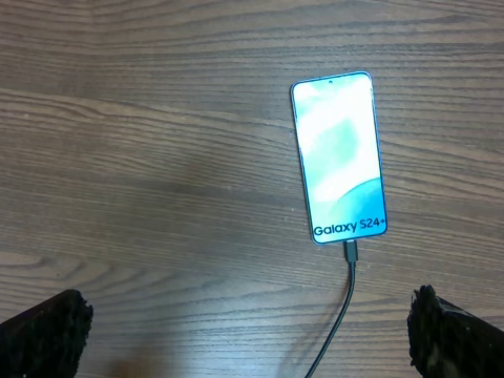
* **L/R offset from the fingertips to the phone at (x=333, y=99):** 7 cm to the right
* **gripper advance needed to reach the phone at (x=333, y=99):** 25 cm
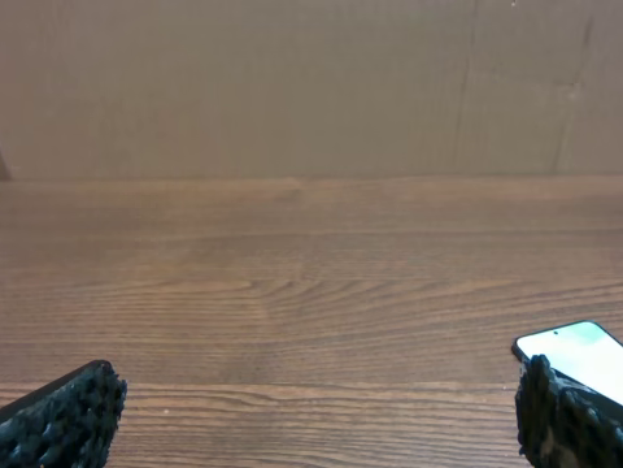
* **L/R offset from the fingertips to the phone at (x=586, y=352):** 19 cm to the right
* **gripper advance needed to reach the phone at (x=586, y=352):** 17 cm
